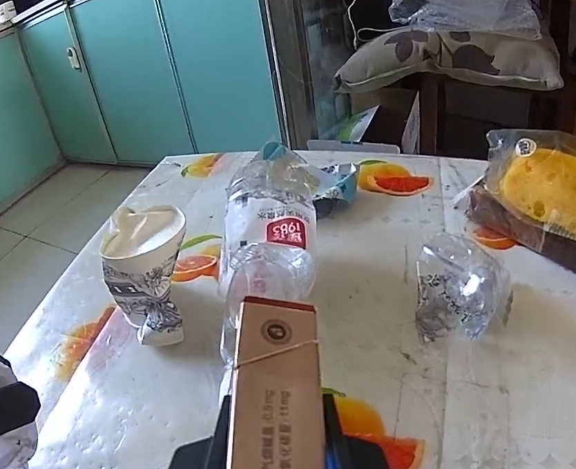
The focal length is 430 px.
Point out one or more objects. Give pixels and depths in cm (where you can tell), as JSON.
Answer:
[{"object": "flat cigarette box", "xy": [279, 455], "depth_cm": 8.7}, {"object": "clear plastic bottle", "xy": [269, 241]}, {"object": "crumpled clear cup", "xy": [462, 289]}]

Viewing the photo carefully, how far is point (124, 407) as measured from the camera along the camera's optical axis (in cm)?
21.6

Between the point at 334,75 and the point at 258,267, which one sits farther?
the point at 334,75

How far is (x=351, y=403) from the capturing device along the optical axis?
7.97 inches

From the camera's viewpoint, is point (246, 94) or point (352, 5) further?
point (246, 94)

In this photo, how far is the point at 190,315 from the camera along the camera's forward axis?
27.0 centimetres

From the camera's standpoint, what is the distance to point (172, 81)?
1.21 metres

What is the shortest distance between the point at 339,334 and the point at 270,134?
3.266 ft

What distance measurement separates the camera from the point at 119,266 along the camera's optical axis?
20.7 centimetres

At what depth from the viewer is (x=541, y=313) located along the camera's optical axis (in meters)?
0.23

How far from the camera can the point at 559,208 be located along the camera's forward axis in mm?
236

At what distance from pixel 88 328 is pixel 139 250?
102 millimetres

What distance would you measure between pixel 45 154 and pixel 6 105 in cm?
31.5

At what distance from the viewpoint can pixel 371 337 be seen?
0.24 meters

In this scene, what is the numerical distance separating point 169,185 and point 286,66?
45.6 centimetres

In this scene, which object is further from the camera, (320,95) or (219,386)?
(320,95)

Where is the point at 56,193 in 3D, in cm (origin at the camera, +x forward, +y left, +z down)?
(155.0, 93.2, -19.6)

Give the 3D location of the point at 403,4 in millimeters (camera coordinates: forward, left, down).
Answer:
(823, -253, -518)
